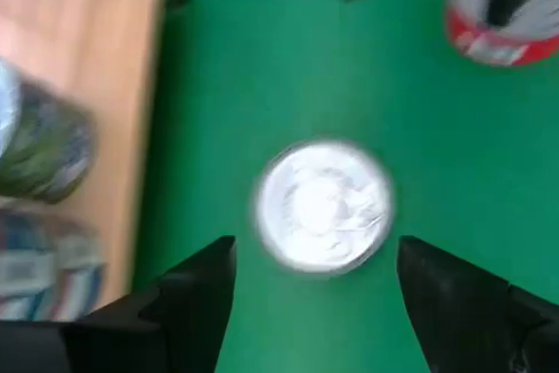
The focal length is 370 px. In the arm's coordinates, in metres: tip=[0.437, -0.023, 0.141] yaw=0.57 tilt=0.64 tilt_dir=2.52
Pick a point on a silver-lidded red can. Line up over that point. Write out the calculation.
Silver-lidded red can: at (323, 207)
Where the gripper would land: (348, 268)
Offset right in the image ≈ -0.012 m
Offset up in the image ≈ 0.036 m
Image right, in the arm's axes = (cos(yaw), sin(yaw)) = (cos(0.57), sin(0.57)) = (0.842, 0.540)
Image up, in the arm's axes = (-sin(yaw), cos(yaw)) = (-0.540, 0.842)
Move = offset right × image right + offset up × image up = -0.012 × (0.842, 0.540) + 0.036 × (-0.540, 0.842) = (-0.030, 0.024) m
New position = tip + move = (0.437, -0.023) + (-0.030, 0.024) = (0.407, 0.001) m
Distance to move = √((-0.030)² + 0.024²) = 0.038 m
Lined up already (within 0.02 m)? 0.038 ≥ 0.02, so no
